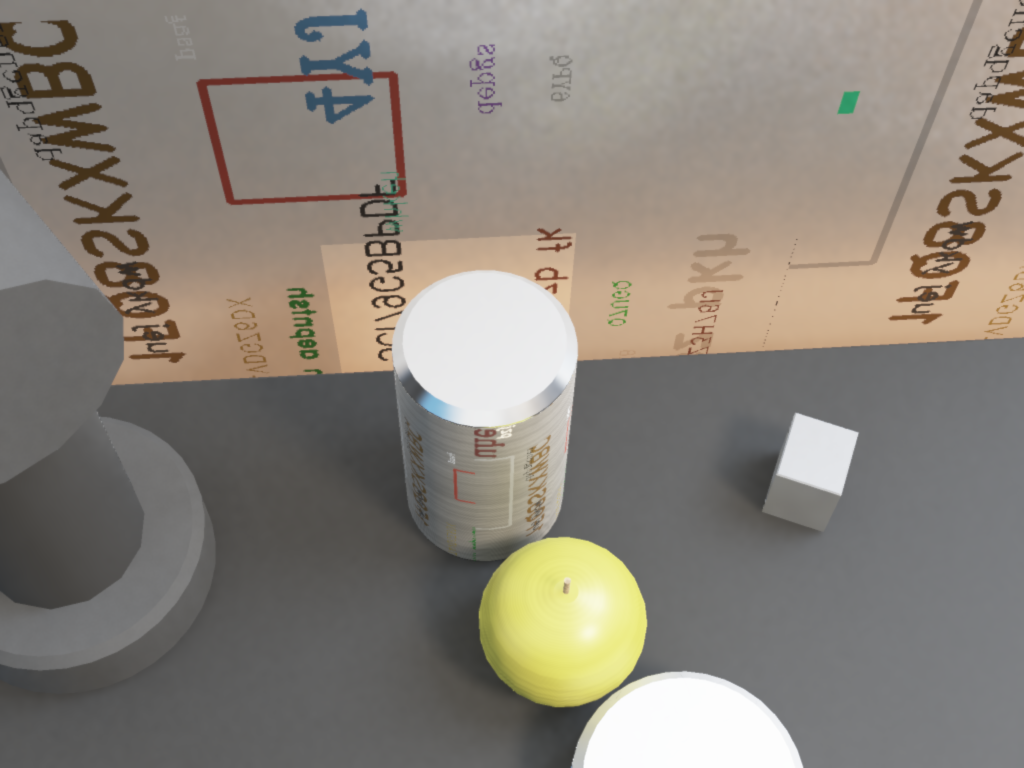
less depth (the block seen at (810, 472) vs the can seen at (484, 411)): The can
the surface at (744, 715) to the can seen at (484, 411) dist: 15 cm
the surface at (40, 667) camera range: 53 cm
